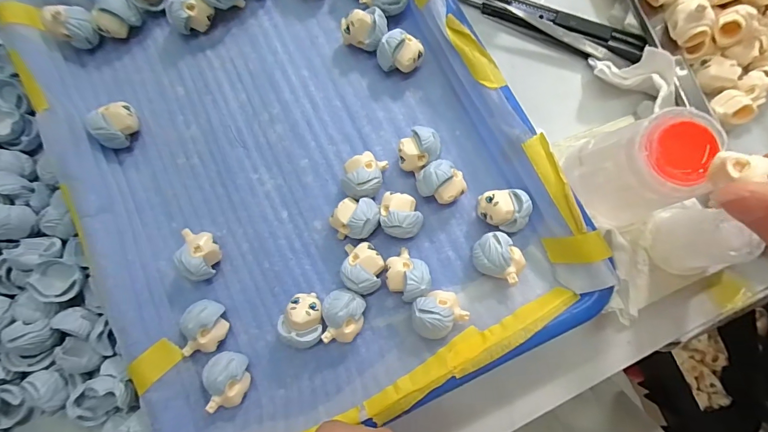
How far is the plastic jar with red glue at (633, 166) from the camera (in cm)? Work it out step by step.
Opposite edges: (576, 194), (726, 137)
Actual size: about 7.8 cm
Apparent size = sqrt((726 - 576)^2 + (194 - 137)^2) = 160 px
Focal length: about 370 px
Distance = focal length * actual size / apparent size = 370 * 7.8 / 160 = 18.0 cm
